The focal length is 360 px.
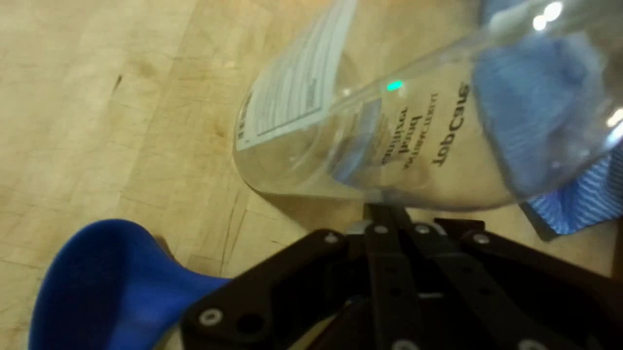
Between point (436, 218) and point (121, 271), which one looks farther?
point (436, 218)

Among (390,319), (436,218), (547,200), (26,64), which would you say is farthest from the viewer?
(547,200)

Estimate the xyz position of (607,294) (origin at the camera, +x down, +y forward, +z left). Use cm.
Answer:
(3.1, 9.4, -7.7)

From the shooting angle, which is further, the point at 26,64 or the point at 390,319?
the point at 26,64

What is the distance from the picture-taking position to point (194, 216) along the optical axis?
8.46 inches

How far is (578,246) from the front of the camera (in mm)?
363

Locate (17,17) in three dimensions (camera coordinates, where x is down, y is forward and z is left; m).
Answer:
(-0.081, 0.181, 0.150)

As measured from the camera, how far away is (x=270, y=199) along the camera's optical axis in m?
0.23

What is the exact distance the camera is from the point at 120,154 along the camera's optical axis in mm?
199

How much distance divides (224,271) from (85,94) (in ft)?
0.42

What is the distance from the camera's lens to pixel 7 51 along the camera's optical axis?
179mm

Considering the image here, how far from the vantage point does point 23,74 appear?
7.16 inches

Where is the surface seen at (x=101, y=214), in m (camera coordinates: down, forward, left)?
(0.021, 0.195, 0.115)

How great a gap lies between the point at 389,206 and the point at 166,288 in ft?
0.43

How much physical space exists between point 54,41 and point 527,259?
23.6cm

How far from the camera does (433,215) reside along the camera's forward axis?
0.29 metres

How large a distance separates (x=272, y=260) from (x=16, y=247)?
0.506ft

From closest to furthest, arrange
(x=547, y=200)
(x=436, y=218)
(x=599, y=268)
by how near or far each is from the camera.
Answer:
1. (x=436, y=218)
2. (x=547, y=200)
3. (x=599, y=268)

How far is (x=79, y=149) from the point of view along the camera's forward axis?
19.1 cm

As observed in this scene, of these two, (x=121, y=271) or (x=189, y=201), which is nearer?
(x=121, y=271)

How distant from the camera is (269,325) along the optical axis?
0.09 metres

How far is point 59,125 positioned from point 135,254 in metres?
0.08

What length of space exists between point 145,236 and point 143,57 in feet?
0.34
